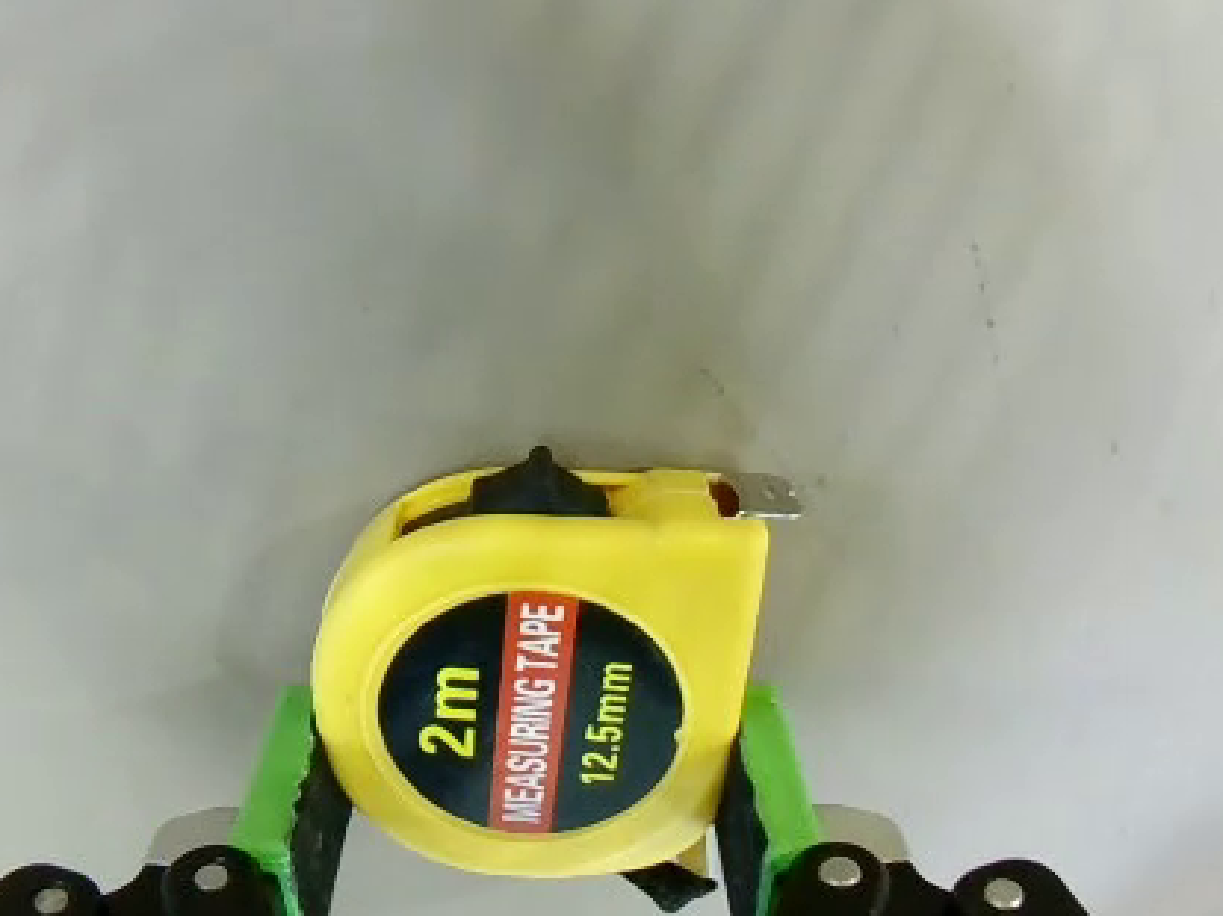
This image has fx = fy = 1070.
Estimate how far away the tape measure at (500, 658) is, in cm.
12.6
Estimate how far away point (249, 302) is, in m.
0.135
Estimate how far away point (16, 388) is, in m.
0.142
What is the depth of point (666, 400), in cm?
13.8
